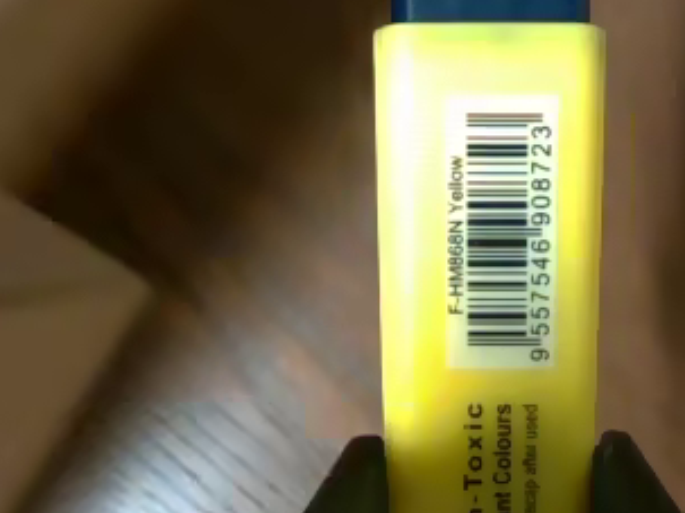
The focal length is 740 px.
Depth-wise, of point (202, 251) and the yellow highlighter @ (489, 276), the nearer is the yellow highlighter @ (489, 276).
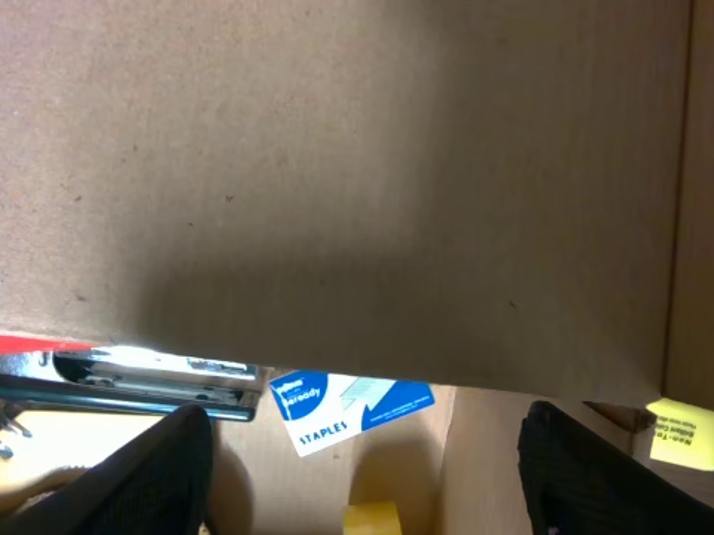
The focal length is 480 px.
Depth-wise, of point (284, 116) and point (243, 459), the nearer is point (284, 116).
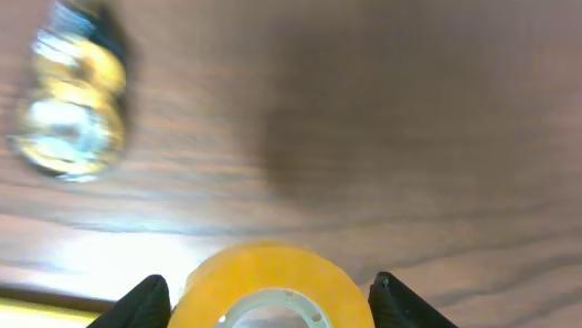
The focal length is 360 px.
Depth-wise, of the yellow tape roll @ (268, 267) and the marker @ (2, 323), the nearer is the yellow tape roll.
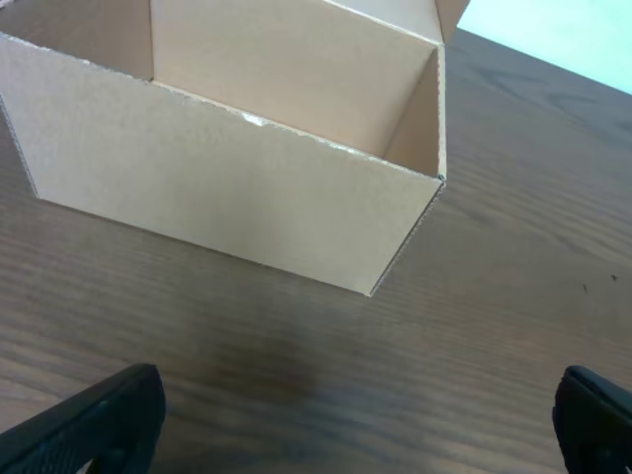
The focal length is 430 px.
Depth-wise, of point (115, 26) and the container @ (221, 171), the nearer is the container @ (221, 171).
